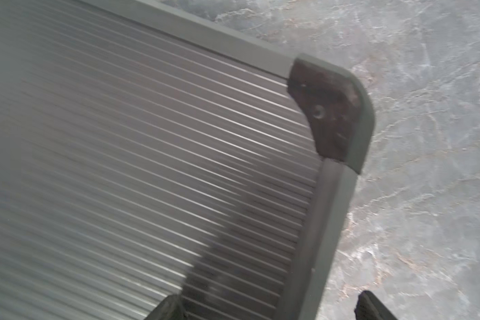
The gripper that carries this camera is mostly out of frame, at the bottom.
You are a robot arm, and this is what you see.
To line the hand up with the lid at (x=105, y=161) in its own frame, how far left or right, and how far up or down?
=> left 3.1 inches and up 1.9 inches
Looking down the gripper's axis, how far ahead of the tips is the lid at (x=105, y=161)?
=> 1.5 inches
